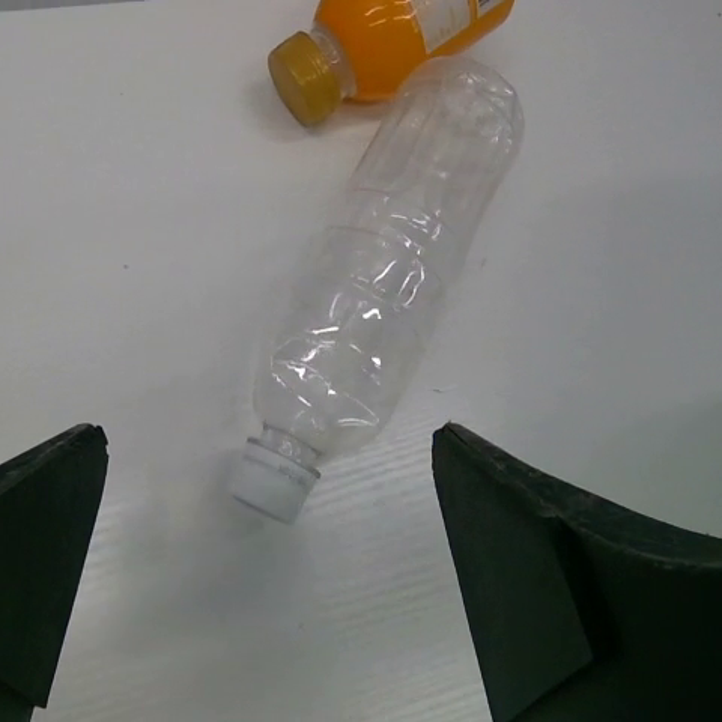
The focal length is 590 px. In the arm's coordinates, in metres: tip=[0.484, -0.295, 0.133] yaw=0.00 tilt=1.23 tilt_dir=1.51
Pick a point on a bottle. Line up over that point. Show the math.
Bottle: pixel (357, 324)
Spot straight below the gripper: (245, 481)
Error right in the picture ≈ 0.044 m
Error up in the picture ≈ 0.062 m
Picture right, in the arm's axes = (cos(yaw), sin(yaw)) = (cos(0.00), sin(0.00)) = (1.000, 0.000)
Picture up, in the arm's axes = (-sin(yaw), cos(yaw)) = (0.000, 1.000)
Move = error right × picture right + error up × picture up = 0.044 × (1.000, 0.000) + 0.062 × (0.000, 1.000) = (0.044, 0.062) m
Goal = tip + move = (0.484, -0.295) + (0.044, 0.062) = (0.528, -0.233) m
Length of the move = √(0.044² + 0.062²) = 0.076 m
Lined up to begin with (within 0.02 m)? 0.076 ≥ 0.02, so no
